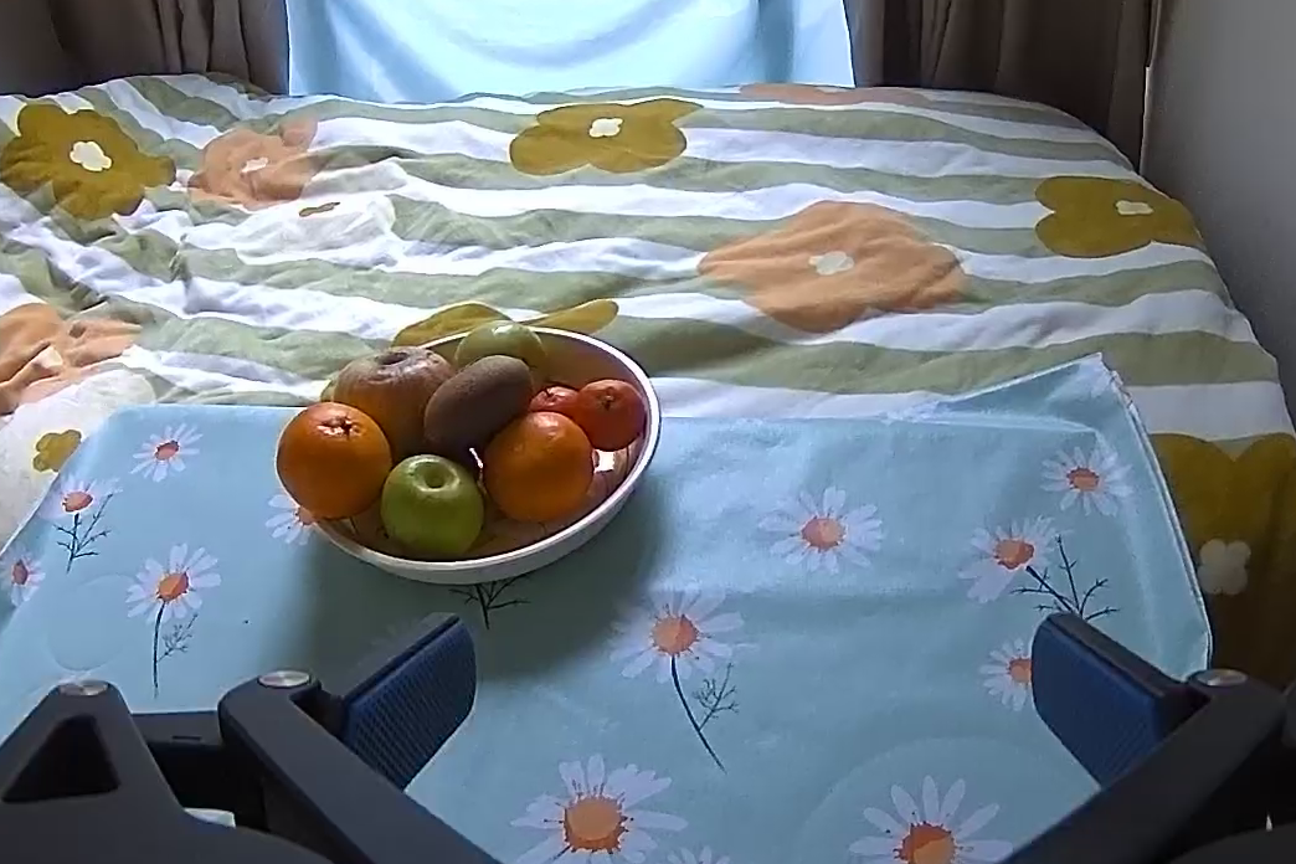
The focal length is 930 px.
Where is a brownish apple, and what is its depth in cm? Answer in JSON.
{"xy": [394, 386], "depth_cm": 47.5}
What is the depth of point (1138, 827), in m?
0.06
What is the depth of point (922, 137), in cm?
130.2
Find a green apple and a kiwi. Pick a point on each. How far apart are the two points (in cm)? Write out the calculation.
Green apple: pixel (431, 500), depth ≈ 43.1 cm
Kiwi: pixel (478, 404), depth ≈ 46.5 cm
Difference in the image plane ≈ 4.9 cm
Depth difference = 46.5 - 43.1 = 3.4 cm
Distance = sqrt(difference in the image plane^2 + depth difference^2) = sqrt(4.9^2 + 3.4^2) = 6.0 cm
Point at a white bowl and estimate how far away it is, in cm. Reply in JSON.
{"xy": [636, 461], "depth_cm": 48.5}
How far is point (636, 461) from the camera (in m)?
0.48
